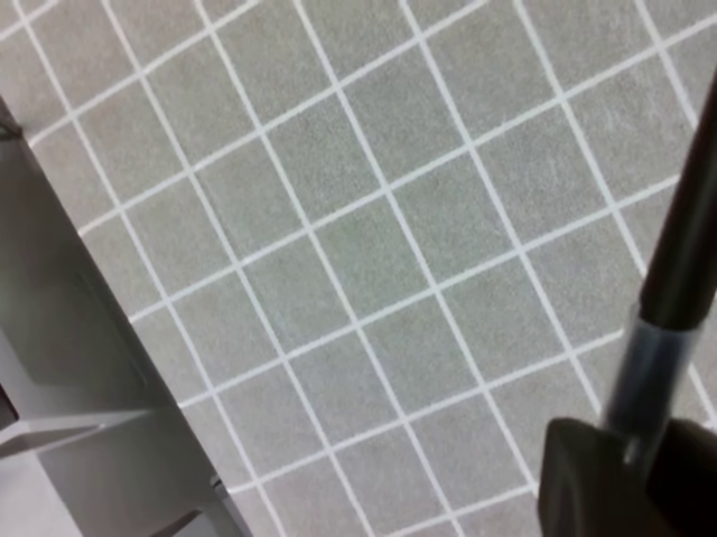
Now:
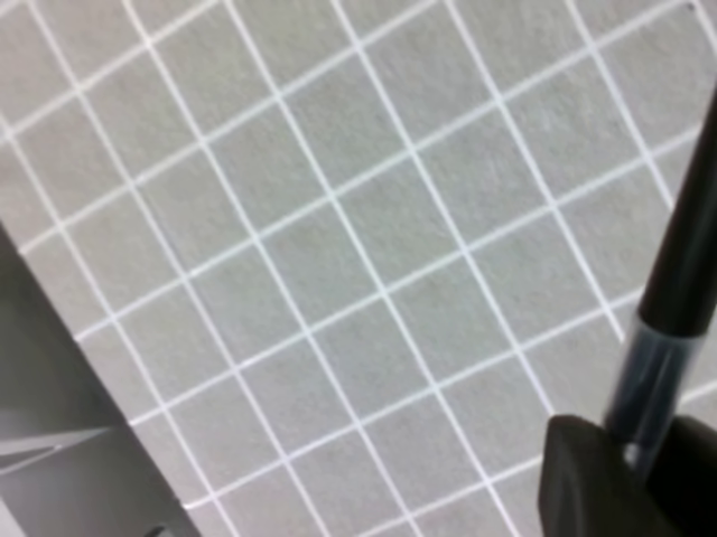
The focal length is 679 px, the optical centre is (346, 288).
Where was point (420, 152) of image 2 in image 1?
[478, 148]
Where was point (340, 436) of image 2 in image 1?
[385, 431]
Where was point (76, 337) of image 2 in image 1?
[131, 319]
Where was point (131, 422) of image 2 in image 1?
[180, 404]
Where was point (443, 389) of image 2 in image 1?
[491, 390]
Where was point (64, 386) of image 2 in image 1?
[115, 365]
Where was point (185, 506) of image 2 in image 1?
[229, 490]
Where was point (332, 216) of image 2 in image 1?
[387, 209]
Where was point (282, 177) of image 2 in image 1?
[338, 168]
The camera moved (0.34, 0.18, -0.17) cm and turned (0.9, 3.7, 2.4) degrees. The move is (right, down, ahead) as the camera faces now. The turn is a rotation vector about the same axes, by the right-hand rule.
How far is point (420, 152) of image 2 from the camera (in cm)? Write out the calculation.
In image 1: (478, 148)
Lens distortion: small
With the camera's turn undone = (478, 148) rotated by (-0.9, -3.7, -2.4) degrees = (427, 156)
Disparity in x = 427 - 420 = 7 px, too small to triangulate
Estimated depth ≈ 28.0 cm
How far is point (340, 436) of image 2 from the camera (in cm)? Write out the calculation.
In image 1: (385, 431)
Lens distortion: small
With the camera's turn undone = (385, 431) rotated by (-0.9, -3.7, -2.4) degrees = (347, 441)
Disparity in x = 347 - 340 = 7 px, too small to triangulate
Estimated depth ≈ 30.7 cm
